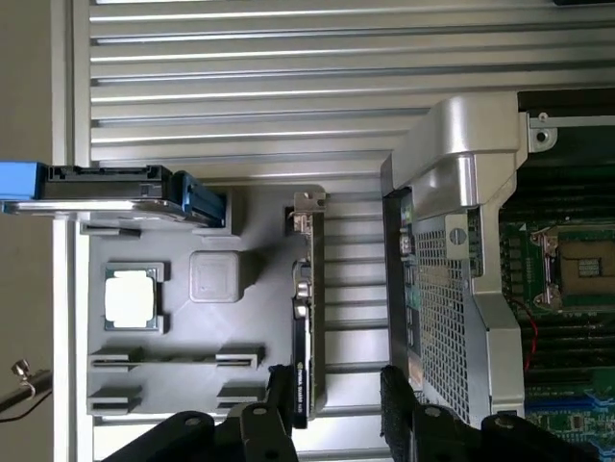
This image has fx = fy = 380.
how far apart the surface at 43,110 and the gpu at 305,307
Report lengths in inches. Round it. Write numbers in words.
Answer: Forty-six inches.
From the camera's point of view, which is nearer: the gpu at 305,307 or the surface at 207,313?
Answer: The gpu at 305,307.
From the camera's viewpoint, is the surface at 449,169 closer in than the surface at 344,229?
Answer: Yes.
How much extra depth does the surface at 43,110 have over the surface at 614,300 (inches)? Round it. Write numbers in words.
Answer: Twenty-nine inches.
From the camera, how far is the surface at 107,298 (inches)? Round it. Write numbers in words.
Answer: Thirteen inches.
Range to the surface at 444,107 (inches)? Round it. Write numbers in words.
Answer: Eight inches.
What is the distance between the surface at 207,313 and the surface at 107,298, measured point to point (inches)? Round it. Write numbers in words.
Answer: Three inches.
